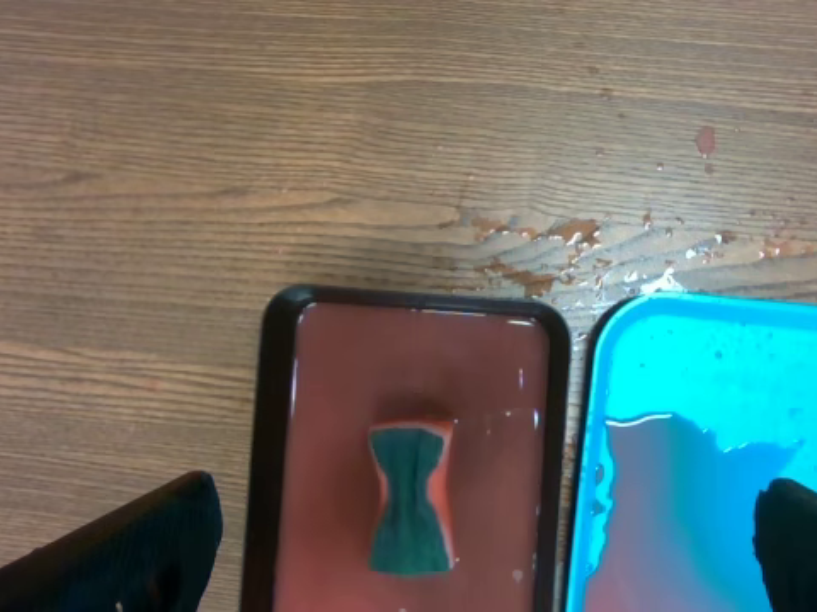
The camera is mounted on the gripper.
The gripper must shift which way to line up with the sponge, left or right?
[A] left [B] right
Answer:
A
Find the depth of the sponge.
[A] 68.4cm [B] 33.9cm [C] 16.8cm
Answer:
B
